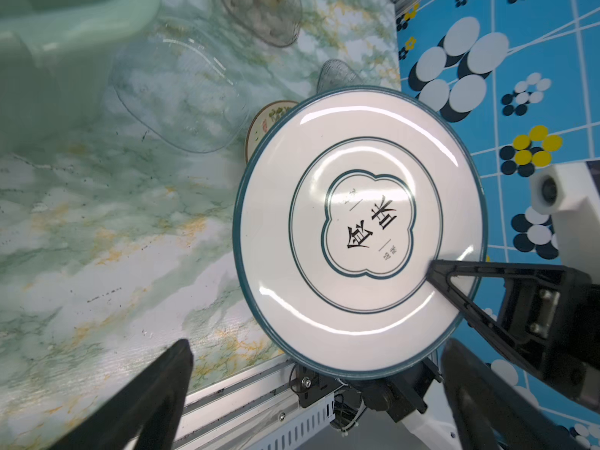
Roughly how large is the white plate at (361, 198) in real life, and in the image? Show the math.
Physical size ≈ 18.8 cm
Edges: (304, 363), (412, 98)
Size in the image = √((412 − 304)² + (363 − 98)²) = 286 px
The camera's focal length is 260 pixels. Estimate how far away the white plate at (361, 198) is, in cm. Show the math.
Depth = focal length × physical size ÷ size in the image = 260 × 18.8 ÷ 286 = 17.1 cm
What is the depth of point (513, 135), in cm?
52.4
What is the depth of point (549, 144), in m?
0.481
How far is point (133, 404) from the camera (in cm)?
6.7
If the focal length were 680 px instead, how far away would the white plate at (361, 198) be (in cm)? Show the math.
Depth = focal length × physical size ÷ size in the image = 680 × 18.8 ÷ 286 = 44.7 cm
